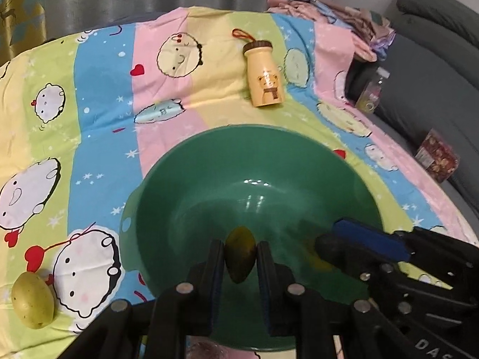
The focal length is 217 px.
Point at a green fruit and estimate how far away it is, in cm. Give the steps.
Position in the image: (240, 257)
Edge pixels: (238, 226), (241, 282)
Span in pixels = √((241 - 238)² + (282 - 226)²) = 56 px
Physical span ≈ 3.2 cm
Distance from the camera = focal length × physical span / span in pixels = 217 × 3.2 / 56 = 12.4 cm
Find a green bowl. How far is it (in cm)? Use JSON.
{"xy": [185, 209], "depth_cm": 22.4}
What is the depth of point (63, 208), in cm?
22.2
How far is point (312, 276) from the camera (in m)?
0.20
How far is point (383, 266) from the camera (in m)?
0.09
